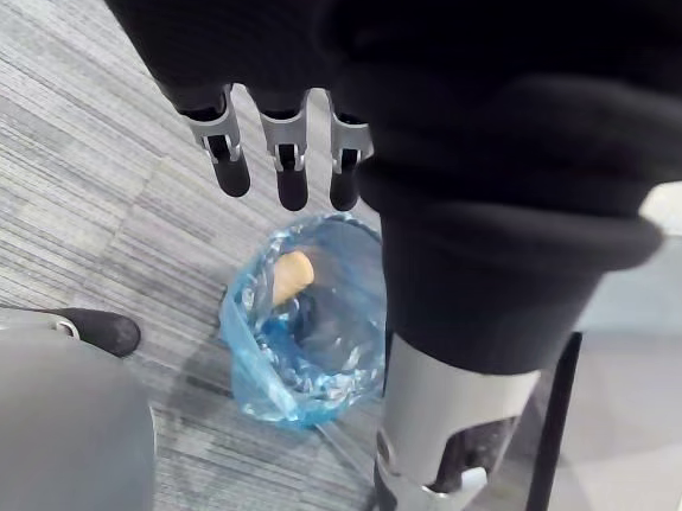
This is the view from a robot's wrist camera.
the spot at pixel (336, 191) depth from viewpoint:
19cm
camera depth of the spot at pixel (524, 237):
5cm
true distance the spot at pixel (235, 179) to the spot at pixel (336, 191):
5cm
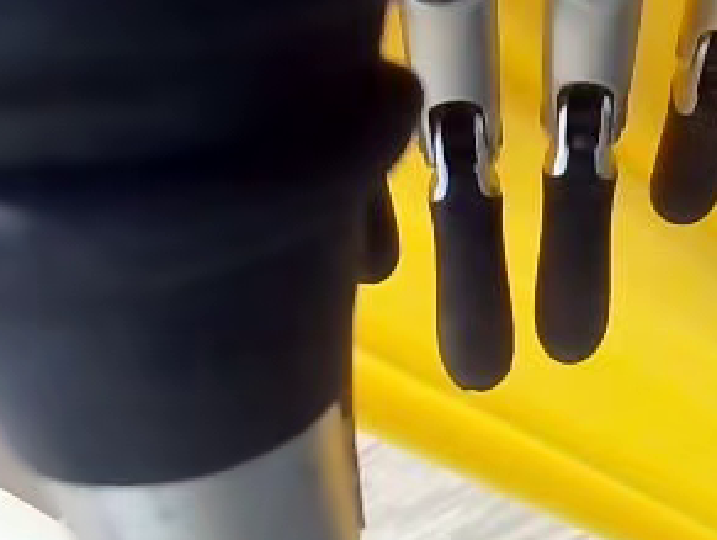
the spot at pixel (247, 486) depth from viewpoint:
6cm
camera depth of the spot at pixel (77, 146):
5cm
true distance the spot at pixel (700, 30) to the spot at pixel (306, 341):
8cm
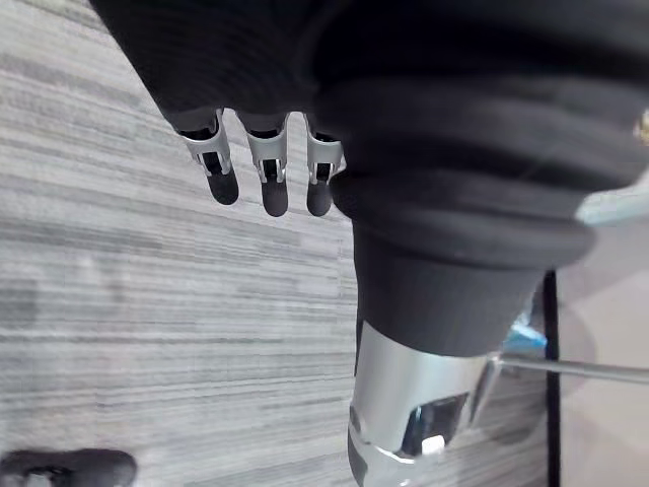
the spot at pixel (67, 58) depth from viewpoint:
47cm
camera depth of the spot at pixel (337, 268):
72cm
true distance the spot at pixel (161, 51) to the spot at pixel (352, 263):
68cm
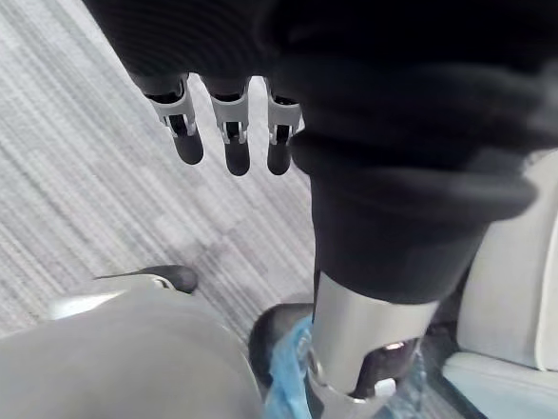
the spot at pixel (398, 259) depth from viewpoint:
6cm
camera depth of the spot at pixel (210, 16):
6cm
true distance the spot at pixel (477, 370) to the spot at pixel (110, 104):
87cm
